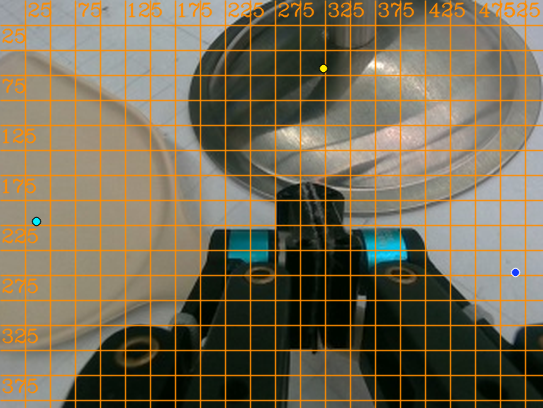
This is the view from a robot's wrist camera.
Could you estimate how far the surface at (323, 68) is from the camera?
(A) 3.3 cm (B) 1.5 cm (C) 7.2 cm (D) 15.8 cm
(D)
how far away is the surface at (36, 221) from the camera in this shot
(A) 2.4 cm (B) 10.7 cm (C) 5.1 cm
(B)
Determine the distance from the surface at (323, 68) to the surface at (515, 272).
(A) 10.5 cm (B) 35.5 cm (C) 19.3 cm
(A)
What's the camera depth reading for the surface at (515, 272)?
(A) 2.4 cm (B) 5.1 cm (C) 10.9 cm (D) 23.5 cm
(C)
